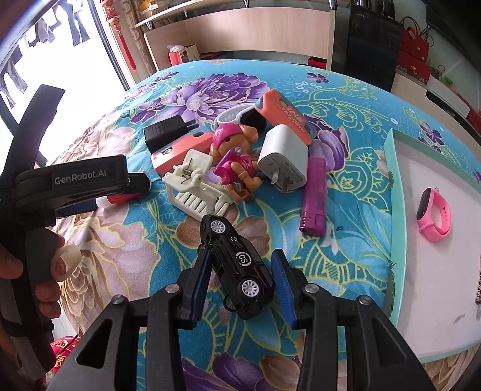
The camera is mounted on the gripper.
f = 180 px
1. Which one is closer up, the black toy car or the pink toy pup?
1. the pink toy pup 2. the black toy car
2
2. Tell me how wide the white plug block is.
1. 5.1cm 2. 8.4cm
1
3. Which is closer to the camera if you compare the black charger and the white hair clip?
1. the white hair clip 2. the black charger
1
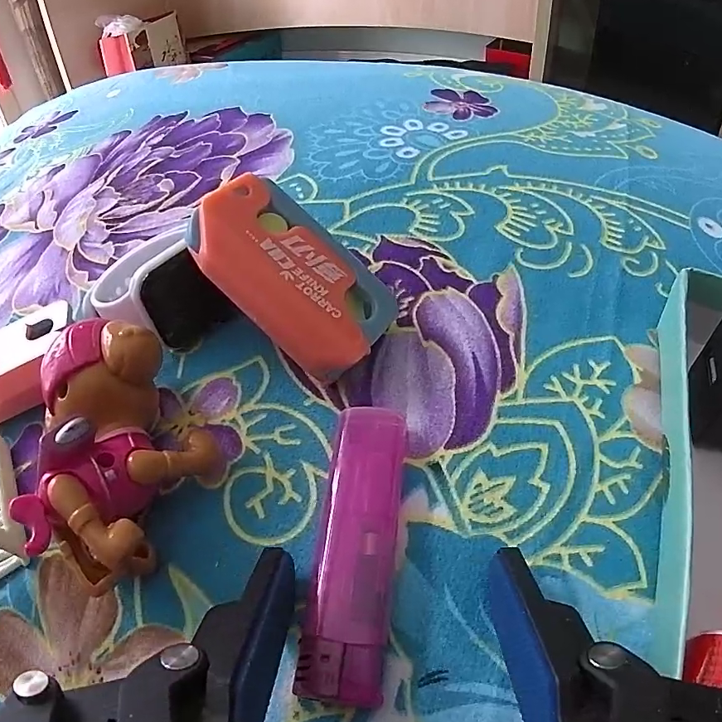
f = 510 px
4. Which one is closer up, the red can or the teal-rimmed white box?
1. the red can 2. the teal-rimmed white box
1
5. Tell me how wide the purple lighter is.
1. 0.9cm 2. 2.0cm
2
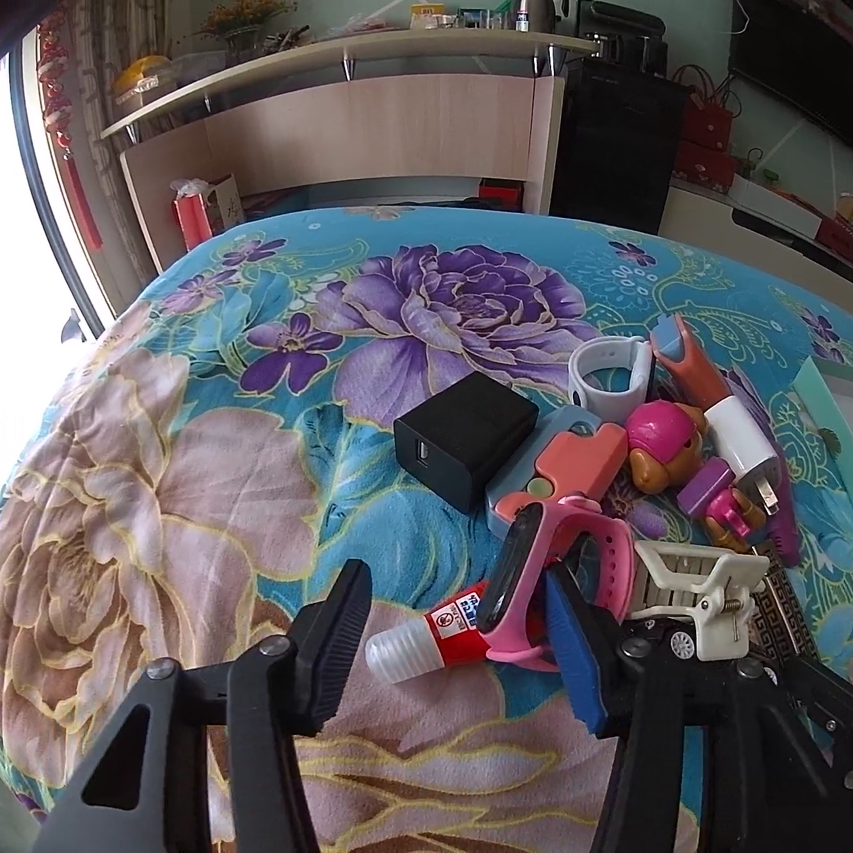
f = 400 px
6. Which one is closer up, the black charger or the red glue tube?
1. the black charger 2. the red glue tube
2
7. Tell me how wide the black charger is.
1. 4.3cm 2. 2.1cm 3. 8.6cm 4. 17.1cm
1
